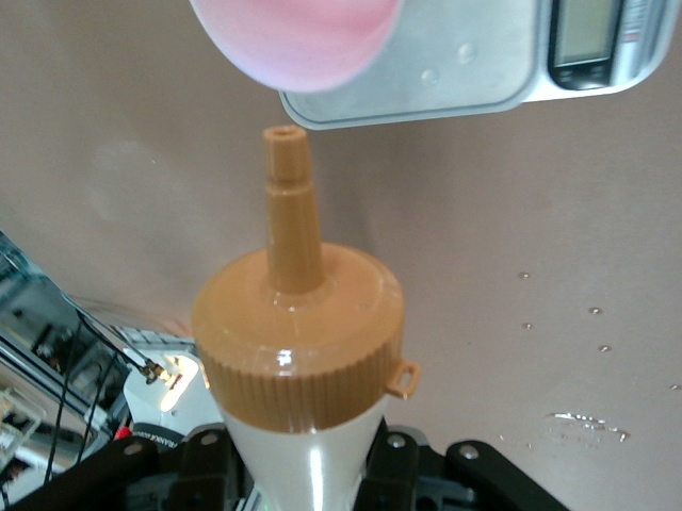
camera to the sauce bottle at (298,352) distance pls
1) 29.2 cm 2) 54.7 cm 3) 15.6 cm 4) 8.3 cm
4)
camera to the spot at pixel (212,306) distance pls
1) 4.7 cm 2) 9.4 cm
2)
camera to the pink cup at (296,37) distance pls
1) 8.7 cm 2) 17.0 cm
2)
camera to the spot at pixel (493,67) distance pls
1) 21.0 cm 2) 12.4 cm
1)
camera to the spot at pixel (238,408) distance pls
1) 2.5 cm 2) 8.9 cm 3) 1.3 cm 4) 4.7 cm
2)
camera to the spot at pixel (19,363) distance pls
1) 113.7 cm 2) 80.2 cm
1)
